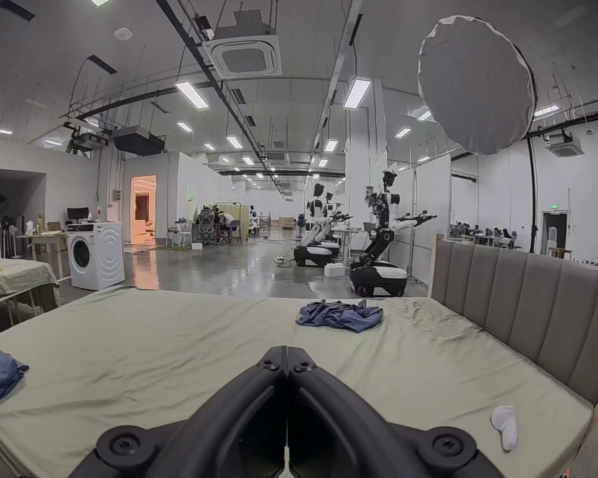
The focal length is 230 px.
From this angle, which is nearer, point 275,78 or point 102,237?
point 102,237

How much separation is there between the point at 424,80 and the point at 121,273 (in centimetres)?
387.3

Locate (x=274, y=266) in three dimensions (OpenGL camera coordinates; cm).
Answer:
(-46.4, -51.4, -437.4)

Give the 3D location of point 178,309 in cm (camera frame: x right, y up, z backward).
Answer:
(-54.6, -31.6, -94.2)

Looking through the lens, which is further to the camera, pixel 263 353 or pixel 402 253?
pixel 402 253

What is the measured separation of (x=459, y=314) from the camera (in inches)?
36.71

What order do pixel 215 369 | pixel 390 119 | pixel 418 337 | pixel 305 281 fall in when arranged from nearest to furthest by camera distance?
pixel 215 369 < pixel 418 337 < pixel 305 281 < pixel 390 119

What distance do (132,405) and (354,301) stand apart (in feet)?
3.593

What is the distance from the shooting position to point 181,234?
21.074ft

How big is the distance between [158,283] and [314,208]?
2921 millimetres

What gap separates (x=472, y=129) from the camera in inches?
41.70

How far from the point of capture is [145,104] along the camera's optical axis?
6.192m

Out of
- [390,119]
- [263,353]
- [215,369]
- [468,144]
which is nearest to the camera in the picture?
[215,369]

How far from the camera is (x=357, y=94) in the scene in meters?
4.094

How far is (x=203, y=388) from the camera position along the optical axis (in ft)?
1.509

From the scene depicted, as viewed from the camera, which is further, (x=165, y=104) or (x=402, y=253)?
(x=165, y=104)

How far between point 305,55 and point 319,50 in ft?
1.430

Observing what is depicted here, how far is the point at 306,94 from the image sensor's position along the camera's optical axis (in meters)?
6.839

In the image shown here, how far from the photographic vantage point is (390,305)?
1.135 metres

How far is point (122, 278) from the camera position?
2.616 meters

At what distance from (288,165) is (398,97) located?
4783 millimetres

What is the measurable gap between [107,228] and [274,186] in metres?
6.484

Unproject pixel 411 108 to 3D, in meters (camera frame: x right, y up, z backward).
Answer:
(3.989, 4.612, -6.918)
